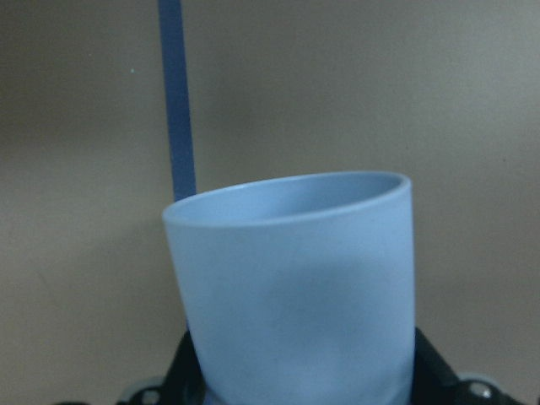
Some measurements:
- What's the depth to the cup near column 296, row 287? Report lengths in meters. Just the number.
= 0.11
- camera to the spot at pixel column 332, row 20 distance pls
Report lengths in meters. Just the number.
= 0.18
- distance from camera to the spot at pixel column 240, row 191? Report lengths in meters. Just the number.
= 0.17
